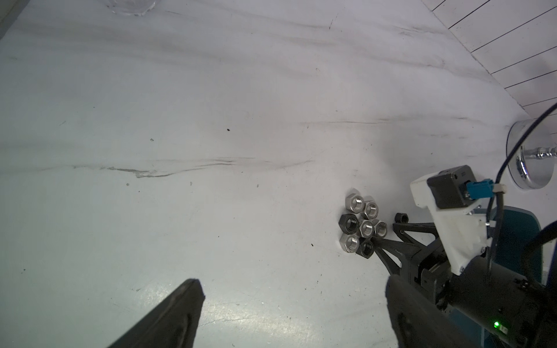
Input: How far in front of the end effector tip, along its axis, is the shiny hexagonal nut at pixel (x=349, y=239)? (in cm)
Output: 14.4 cm.
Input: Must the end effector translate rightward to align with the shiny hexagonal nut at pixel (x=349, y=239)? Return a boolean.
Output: True
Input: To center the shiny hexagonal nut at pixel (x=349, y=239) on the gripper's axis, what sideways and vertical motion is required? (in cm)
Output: Right 8.9 cm, then down 11.3 cm.
